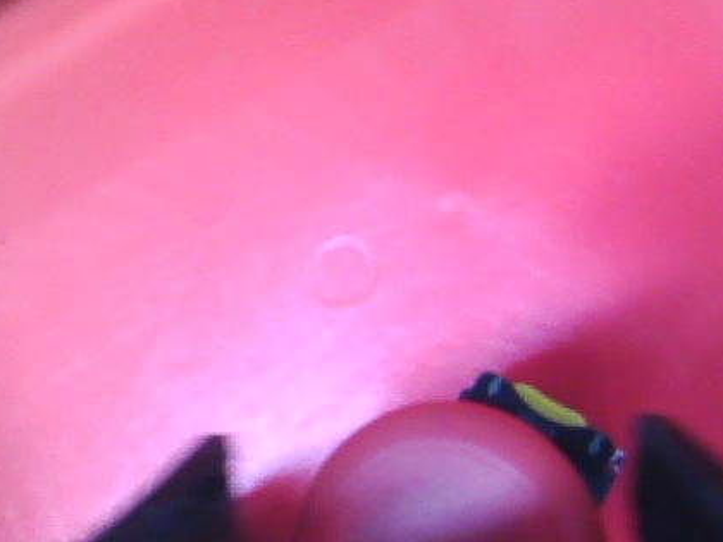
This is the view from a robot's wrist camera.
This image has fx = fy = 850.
Q: depth from camera for the spot at x=164, y=55
[cm]
A: 20.3
Q: The spot at x=458, y=95 — depth in cm?
A: 18.2
Q: what depth is the spot at x=231, y=198 at
[cm]
A: 19.4
